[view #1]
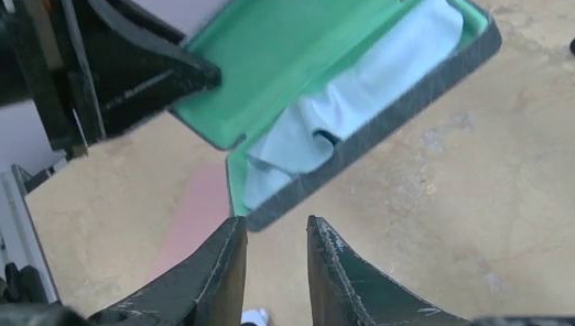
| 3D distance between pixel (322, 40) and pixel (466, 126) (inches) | 10.9 |
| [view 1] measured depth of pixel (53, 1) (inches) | 7.5 |
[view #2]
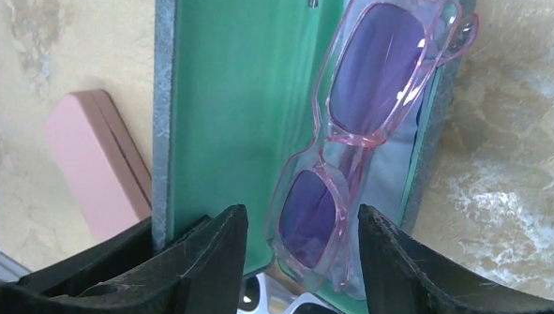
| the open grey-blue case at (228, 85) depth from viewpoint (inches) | 6.8 |
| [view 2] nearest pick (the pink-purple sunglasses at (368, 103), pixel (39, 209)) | pink-purple sunglasses at (368, 103) |
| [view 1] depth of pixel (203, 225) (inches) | 19.3 |
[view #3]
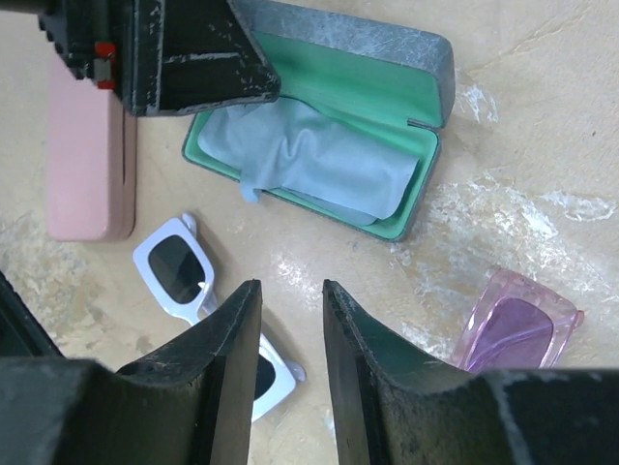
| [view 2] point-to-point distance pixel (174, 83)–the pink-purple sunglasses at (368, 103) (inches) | 2.9 |
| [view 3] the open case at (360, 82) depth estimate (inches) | 8.1 |
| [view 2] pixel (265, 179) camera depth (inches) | 8.0 |
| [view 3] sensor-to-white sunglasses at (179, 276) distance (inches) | 11.1 |
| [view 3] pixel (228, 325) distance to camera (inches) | 3.9 |
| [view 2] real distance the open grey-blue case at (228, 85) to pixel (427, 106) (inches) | 3.2 |
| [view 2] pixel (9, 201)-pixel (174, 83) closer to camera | pixel (174, 83) |
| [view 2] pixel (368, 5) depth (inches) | 6.0 |
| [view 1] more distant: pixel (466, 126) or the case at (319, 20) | pixel (466, 126) |
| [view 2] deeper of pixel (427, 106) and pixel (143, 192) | pixel (143, 192) |
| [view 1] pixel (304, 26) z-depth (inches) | 10.6 |
